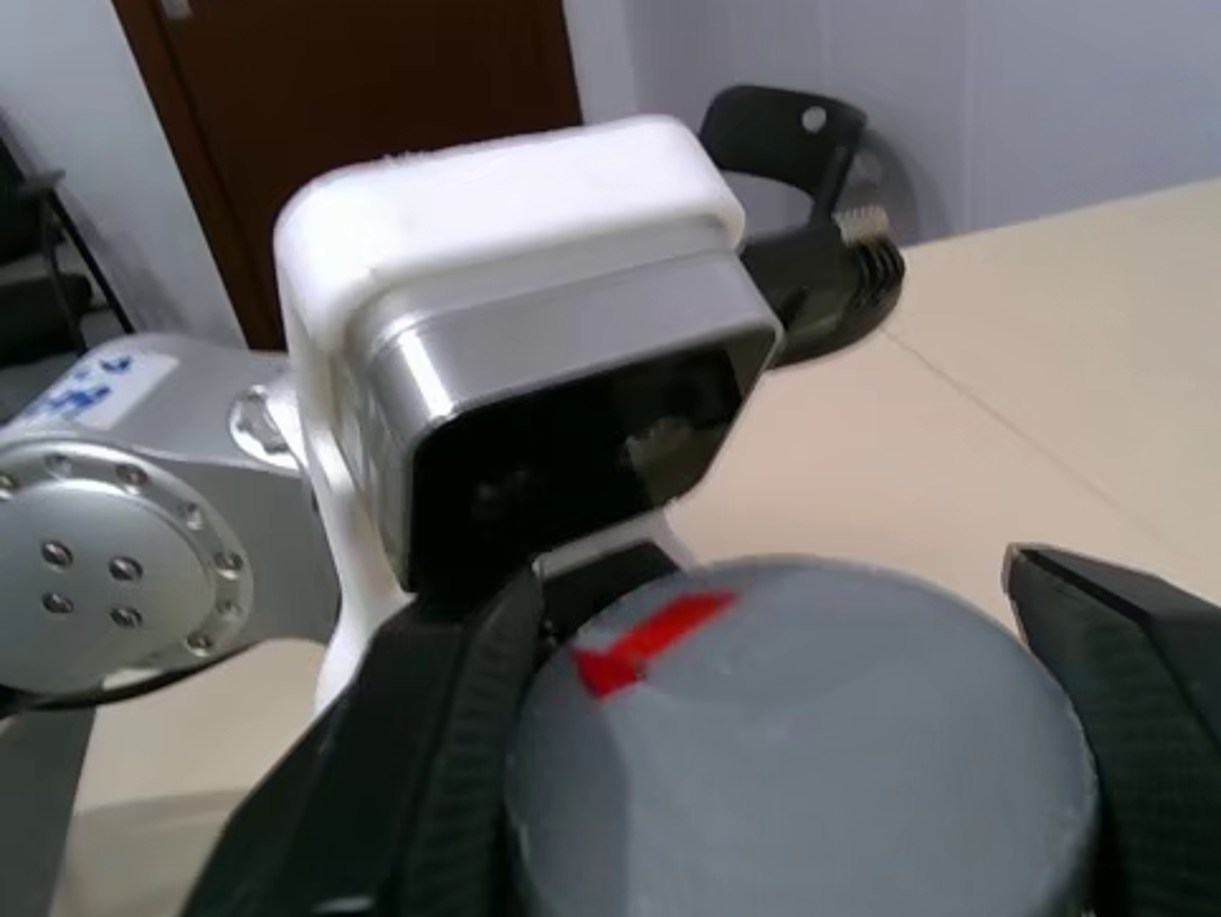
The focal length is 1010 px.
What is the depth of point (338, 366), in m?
0.093
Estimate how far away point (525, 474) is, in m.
0.095
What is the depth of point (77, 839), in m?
0.321
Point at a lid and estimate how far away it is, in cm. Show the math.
Pixel: (801, 766)
Endpoints: (512, 838), (1095, 838)
Size in pixels = 1095 - 512 = 583 px
True size ≈ 4.3 cm
Distance = focal length × true size / size in pixels = 1010 × 4.3 / 583 = 7.4 cm
